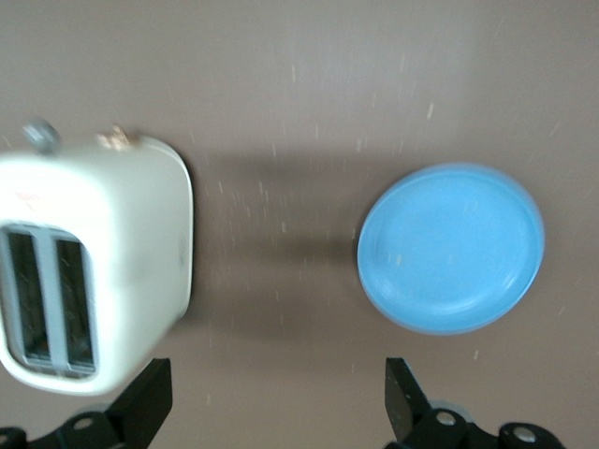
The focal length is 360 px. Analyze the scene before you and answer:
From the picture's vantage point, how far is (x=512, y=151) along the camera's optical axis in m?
0.39

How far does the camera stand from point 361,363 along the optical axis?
49.0 centimetres

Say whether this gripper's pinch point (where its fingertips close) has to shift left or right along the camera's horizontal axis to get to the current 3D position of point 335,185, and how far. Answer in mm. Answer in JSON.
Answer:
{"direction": "right", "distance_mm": 48}

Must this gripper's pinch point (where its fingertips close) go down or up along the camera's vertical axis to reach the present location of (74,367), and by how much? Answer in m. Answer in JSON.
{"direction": "down", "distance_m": 0.068}

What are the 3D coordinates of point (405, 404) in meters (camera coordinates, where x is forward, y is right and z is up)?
(0.117, 0.033, -0.057)

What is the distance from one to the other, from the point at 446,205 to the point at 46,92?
47.8cm

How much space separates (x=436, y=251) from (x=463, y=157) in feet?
0.36

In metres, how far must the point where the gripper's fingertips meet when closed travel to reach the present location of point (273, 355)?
0.35

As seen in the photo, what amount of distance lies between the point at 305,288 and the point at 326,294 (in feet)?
0.09

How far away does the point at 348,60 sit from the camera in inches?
14.85

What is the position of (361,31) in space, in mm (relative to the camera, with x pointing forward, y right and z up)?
(368, 60, 202)

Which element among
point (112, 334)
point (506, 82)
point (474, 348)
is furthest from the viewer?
point (474, 348)

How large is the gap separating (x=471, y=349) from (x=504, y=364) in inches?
1.92

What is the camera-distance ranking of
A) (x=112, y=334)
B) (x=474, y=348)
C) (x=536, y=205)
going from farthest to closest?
(x=474, y=348) → (x=536, y=205) → (x=112, y=334)

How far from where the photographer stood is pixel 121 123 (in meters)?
0.42

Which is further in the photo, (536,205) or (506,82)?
(536,205)

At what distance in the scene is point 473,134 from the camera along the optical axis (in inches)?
15.28

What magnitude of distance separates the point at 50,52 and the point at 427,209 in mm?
458

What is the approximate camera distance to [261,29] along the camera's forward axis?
37.6 centimetres

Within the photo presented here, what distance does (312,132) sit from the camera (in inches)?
15.87

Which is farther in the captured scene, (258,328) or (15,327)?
(258,328)

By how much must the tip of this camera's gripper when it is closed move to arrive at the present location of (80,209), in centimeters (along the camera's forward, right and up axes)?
(11.6, -16.3, 7.7)

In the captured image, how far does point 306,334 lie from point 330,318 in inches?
1.62

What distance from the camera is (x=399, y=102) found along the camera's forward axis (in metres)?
0.39

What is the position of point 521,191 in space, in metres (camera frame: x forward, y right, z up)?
(0.402, 0.245, 0.042)

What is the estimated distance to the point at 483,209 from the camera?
40.3cm

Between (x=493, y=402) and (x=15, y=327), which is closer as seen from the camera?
(x=15, y=327)
